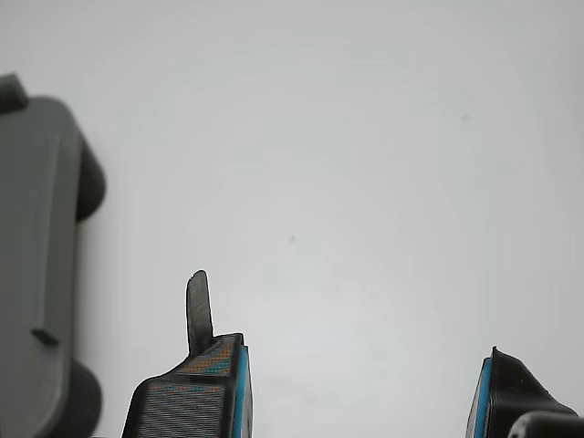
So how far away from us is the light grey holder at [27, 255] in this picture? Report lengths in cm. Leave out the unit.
25.1

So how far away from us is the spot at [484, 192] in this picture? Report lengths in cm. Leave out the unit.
32.0

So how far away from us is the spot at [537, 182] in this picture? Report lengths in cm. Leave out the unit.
32.2

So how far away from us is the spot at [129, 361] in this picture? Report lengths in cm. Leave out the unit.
28.6

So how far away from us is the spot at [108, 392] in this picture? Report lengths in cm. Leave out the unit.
27.9

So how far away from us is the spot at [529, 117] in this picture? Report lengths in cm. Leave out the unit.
34.1

